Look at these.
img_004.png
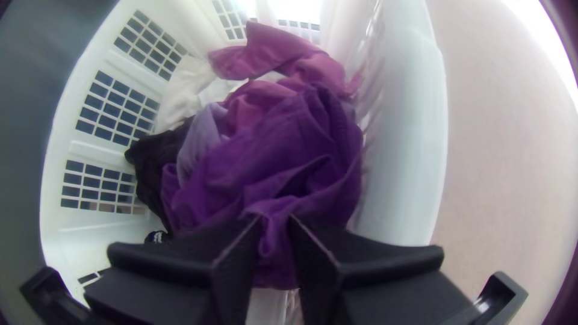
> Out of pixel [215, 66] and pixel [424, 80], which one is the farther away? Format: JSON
{"estimate": "pixel [215, 66]"}
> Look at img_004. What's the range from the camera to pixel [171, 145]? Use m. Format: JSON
{"estimate_m": 0.260}
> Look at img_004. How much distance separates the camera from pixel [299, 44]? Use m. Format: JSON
{"estimate_m": 0.314}
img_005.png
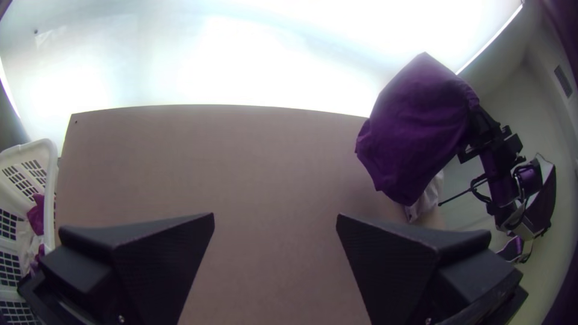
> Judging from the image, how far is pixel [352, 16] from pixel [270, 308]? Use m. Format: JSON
{"estimate_m": 0.740}
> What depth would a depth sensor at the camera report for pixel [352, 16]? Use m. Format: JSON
{"estimate_m": 0.457}
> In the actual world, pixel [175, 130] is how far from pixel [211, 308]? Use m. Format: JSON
{"estimate_m": 0.341}
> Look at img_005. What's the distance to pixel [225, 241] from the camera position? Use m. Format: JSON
{"estimate_m": 0.332}
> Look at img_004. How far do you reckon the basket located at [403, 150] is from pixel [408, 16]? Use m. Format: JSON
{"estimate_m": 0.085}
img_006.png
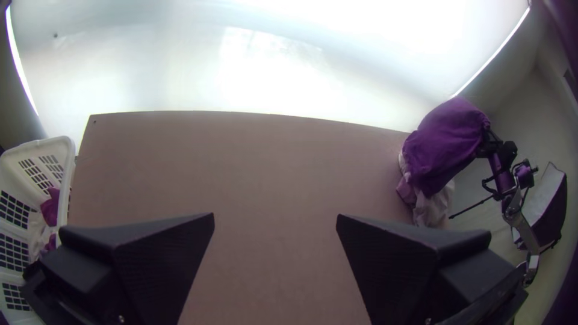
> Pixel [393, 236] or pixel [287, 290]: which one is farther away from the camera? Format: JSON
{"estimate": "pixel [287, 290]"}
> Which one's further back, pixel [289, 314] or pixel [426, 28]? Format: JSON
{"estimate": "pixel [426, 28]"}
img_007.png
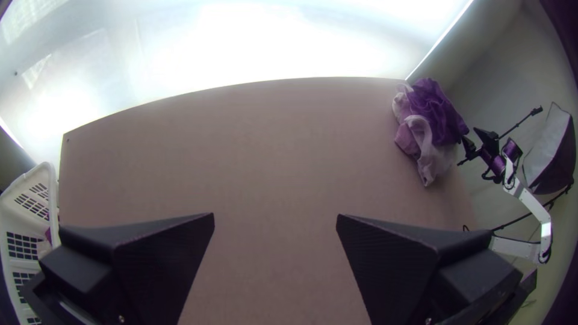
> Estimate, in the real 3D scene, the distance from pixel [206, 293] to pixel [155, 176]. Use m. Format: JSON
{"estimate_m": 0.224}
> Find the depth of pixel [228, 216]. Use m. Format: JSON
{"estimate_m": 0.341}
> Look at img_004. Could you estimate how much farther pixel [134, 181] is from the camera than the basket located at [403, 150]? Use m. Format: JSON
{"estimate_m": 0.254}
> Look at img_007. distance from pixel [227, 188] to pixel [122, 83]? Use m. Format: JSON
{"estimate_m": 0.444}
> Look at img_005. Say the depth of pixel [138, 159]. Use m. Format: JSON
{"estimate_m": 0.328}
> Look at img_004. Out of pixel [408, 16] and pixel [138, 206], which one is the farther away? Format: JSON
{"estimate": "pixel [138, 206]"}
